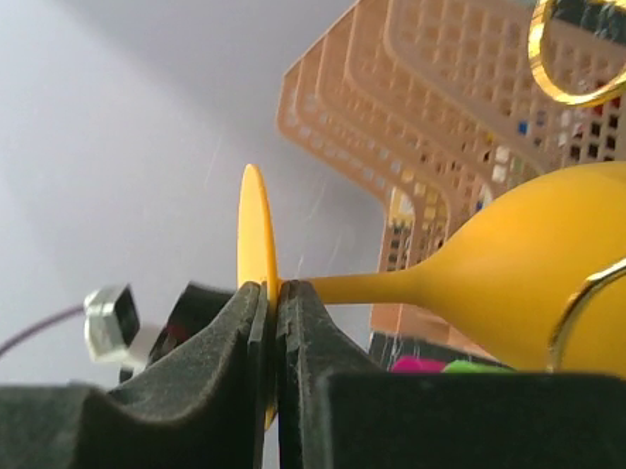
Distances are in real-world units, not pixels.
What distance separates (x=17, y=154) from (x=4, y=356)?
311 millimetres

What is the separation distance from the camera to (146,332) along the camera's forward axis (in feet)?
1.498

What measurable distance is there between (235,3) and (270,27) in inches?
2.61

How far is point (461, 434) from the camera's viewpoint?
3.3 cm

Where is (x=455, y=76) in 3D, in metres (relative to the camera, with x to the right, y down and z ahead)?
(0.120, -0.133, 0.467)

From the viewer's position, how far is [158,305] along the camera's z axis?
2.964 feet

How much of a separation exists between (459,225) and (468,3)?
0.264 metres

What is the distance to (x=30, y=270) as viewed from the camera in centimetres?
84.0

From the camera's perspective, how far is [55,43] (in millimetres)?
804

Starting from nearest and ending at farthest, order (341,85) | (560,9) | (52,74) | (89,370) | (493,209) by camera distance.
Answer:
1. (493,209)
2. (341,85)
3. (560,9)
4. (52,74)
5. (89,370)

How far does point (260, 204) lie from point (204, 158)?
0.762 meters

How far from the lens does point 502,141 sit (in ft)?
1.575

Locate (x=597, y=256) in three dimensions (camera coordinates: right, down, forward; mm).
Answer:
(78, 6, 153)

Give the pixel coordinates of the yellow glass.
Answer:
(558, 249)

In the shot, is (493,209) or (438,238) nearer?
(493,209)

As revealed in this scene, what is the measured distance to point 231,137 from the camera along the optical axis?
2.950ft

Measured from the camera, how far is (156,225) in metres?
0.886

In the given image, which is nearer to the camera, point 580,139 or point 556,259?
point 556,259
